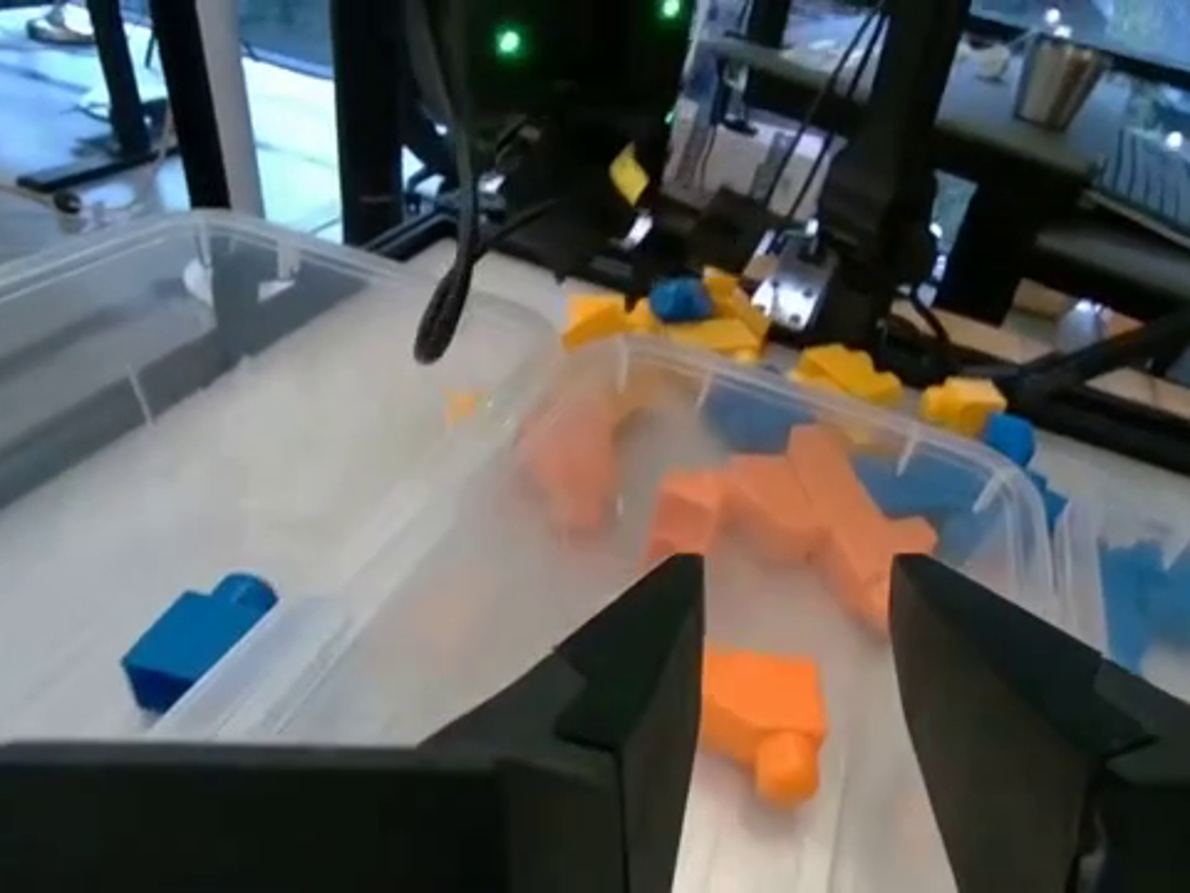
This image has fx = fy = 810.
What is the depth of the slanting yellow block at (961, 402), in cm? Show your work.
True size ≈ 4.6 cm
Edges: (931, 389), (988, 413)
Size in the image = √((988 - 931)² + (413 - 389)²) = 62 px
Depth = focal length × true size / size in the image = 810 × 4.6 / 62 = 60.1 cm
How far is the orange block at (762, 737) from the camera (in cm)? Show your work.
True size ≈ 5.7 cm
Edges: (761, 791), (766, 655)
Size in the image = √((766 - 761)² + (791 - 655)²) = 136 px
Depth = focal length × true size / size in the image = 810 × 5.7 / 136 = 33.9 cm
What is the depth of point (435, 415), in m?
0.511
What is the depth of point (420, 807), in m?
0.035
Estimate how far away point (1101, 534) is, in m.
0.321
